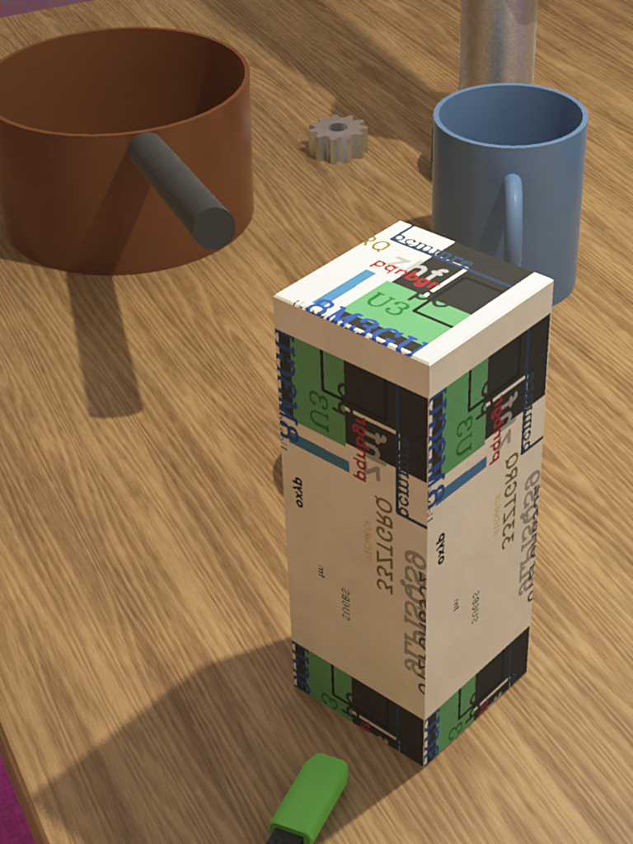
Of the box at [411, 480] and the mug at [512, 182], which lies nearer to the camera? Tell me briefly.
I'd say the box.
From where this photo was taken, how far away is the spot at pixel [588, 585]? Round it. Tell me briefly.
Depth: 28 inches.
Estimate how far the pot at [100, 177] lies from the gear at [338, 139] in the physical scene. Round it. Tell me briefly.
The distance is about 8 inches.
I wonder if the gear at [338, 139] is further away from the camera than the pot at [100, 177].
yep
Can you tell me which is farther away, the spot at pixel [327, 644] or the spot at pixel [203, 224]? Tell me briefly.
That's the spot at pixel [203, 224].
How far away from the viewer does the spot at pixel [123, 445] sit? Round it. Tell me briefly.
Looks like 32 inches.
